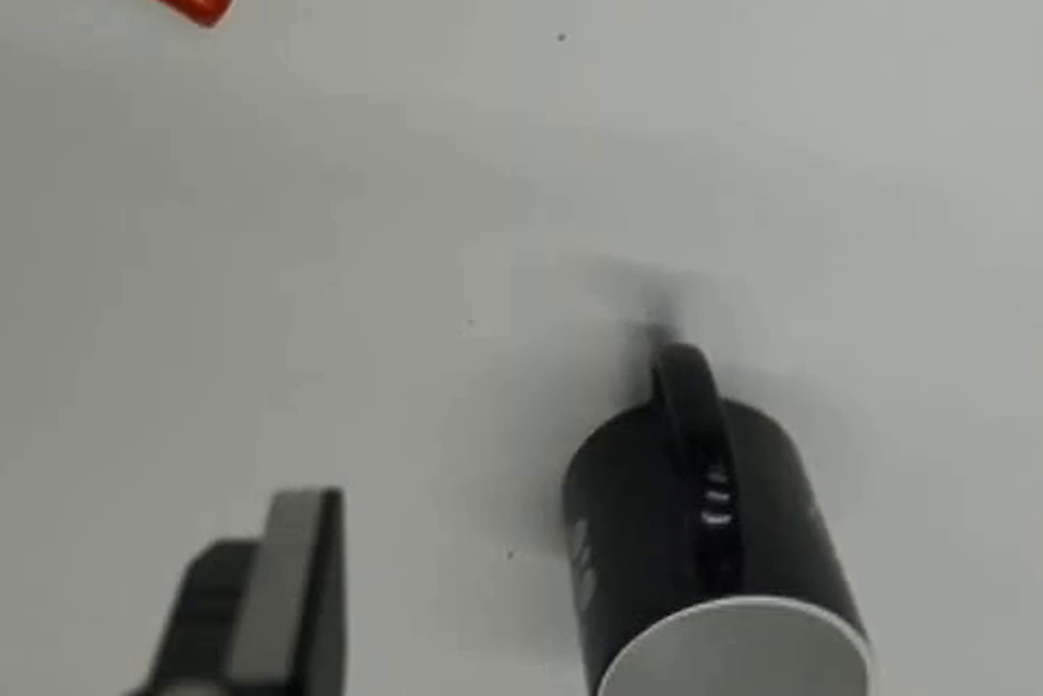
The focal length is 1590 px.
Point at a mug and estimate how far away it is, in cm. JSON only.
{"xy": [711, 597], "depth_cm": 43.9}
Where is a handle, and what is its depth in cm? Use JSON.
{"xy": [683, 383], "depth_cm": 47.4}
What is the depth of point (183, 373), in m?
0.511
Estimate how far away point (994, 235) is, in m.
0.499
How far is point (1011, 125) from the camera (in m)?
0.478
